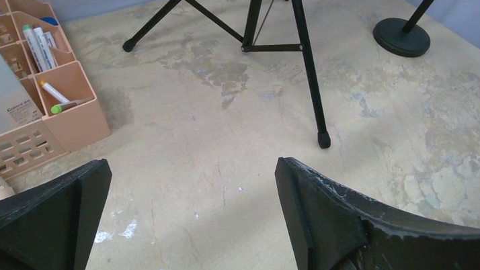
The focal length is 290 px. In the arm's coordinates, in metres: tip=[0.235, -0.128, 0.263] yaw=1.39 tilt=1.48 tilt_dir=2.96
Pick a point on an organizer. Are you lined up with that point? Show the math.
Organizer: at (23, 149)
Spot straight below the gripper: (192, 261)
Error right in the image ≈ -0.224 m
Error up in the image ≈ 0.120 m
Image right, in the arm's axes = (cos(yaw), sin(yaw)) = (cos(1.39), sin(1.39)) = (0.180, 0.984)
Image up, in the arm's axes = (-sin(yaw), cos(yaw)) = (-0.984, 0.180)
Move = error right × image right + error up × image up = -0.224 × (0.180, 0.984) + 0.120 × (-0.984, 0.180) = (-0.158, -0.199) m
New position = tip + move = (0.235, -0.128) + (-0.158, -0.199) = (0.077, -0.327) m
Distance to move = √((-0.158)² + (-0.199)²) = 0.254 m
Lined up (within 0.02 m)? 0.254 ≥ 0.02, so no
